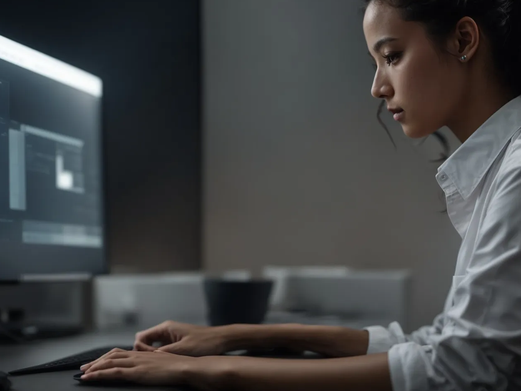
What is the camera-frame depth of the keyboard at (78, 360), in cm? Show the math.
Opposite edges: (17, 375), (127, 346)
Actual size parallel to the image plane ≈ 15.0 cm
Size in pixels = sqrt((127 - 17)^2 + (375 - 346)^2) = 114 px
Focal length ≈ 670 px
Depth = focal length * actual size / size in pixels = 670 * 15.0 / 114 = 88.2 cm
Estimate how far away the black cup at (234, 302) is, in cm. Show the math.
Opposite edges: (203, 290), (272, 290)
Actual size parallel to the image plane ≈ 13.5 cm
Size in pixels = 272 - 203 = 69 px
Depth = focal length * actual size / size in pixels = 670 * 13.5 / 69 = 131.1 cm
